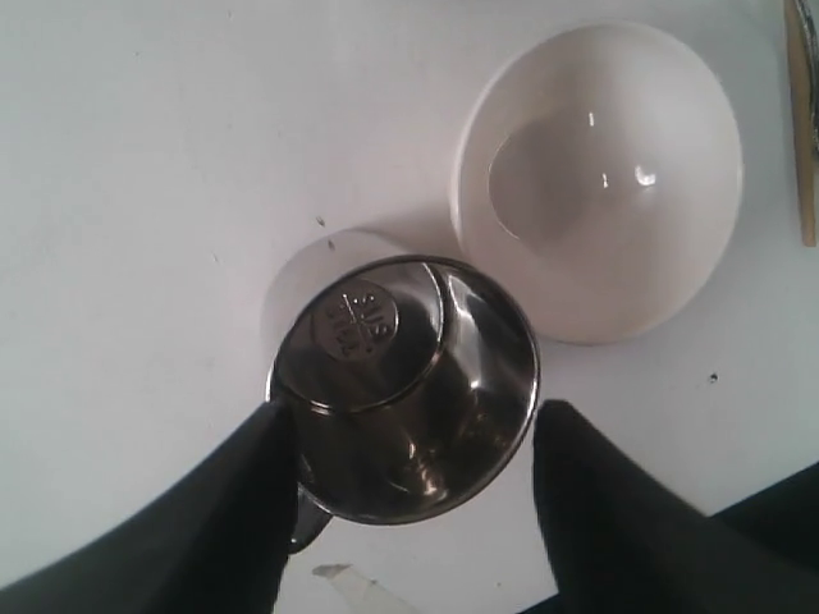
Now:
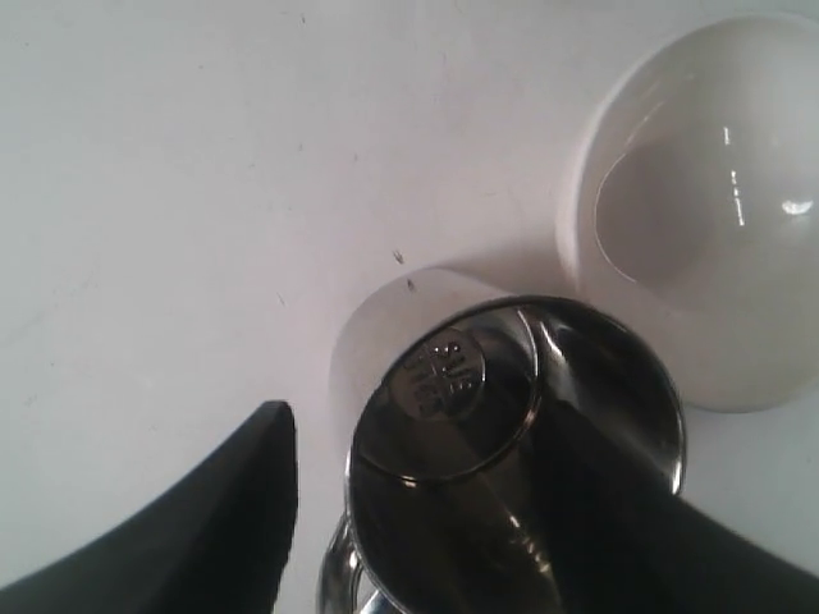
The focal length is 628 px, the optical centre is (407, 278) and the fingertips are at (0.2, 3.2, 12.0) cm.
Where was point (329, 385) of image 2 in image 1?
[261, 331]
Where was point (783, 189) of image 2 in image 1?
[636, 165]
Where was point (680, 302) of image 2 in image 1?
[555, 258]
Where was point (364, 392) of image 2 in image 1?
[283, 333]
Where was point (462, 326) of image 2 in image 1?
[373, 279]
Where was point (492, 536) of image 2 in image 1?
[389, 464]
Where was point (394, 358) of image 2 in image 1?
[306, 303]
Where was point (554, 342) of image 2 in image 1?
[454, 293]
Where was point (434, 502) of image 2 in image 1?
[348, 427]
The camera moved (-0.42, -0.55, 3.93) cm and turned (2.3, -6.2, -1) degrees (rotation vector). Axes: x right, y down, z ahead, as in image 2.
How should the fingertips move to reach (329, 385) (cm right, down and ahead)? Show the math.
In image 1: (261, 331)
Lens distortion: small
Without the rotation = (261, 331) rotated by (-2.3, 6.2, 1) degrees = (330, 353)
Parallax in y = 353 - 385 = -32 px
Pixels from centre = 353 - 278 = 75 px
Depth = (focal length * move down - pixels from centre * move ahead) / parallax = (628 * (-0.55) - 75 * 3.93) / (-32) = (-345.4 - 294.75) / (-32) = -640.15 / (-32) = 20.0 cm
Right of the camera = (x - centre x) * depth / focal length = (329 - 407) * 20.0 / 628 = -2.5 cm
Down from the camera = (y - centre y) * depth / focal length = (385 - 278) * 20.0 / 628 = 3.4 cm
From the fingertips = (right, down, depth) - fingertips = (-2.5, 3.4, 20.0) - (0.2, 3.2, 12.0) = (-2.7, 0.2, 8.0) cm
Would closing now pinch that exact spot? no
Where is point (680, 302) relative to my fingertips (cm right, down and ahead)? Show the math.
In image 1: (555, 258)
Lens distortion: small
Without the rotation = (555, 258) rotated by (-2.3, 6.2, 1) degrees = (629, 286)
Parallax in x = 629 - 680 = -51 px
Pixels from centre = 629 - 407 = 222 px
Depth = (focal length * move right - pixels from centre * move ahead) / parallax = (628 * (-0.42) - 222 * 3.93) / (-51) = (-263.76 - 872.46) / (-51) = -1136.22 / (-51) = 22.3 cm
Right of the camera = (x - centre x) * depth / focal length = (680 - 407) * 22.3 / 628 = 9.7 cm
Down from the camera = (y - centre y) * depth / focal length = (302 - 278) * 22.3 / 628 = 0.9 cm
From the fingertips = (right, down, depth) - fingertips = (9.7, 0.9, 22.3) - (0.2, 3.2, 12.0) = (9.5, -2.3, 10.3) cm
Would closing now pinch that exact spot? no
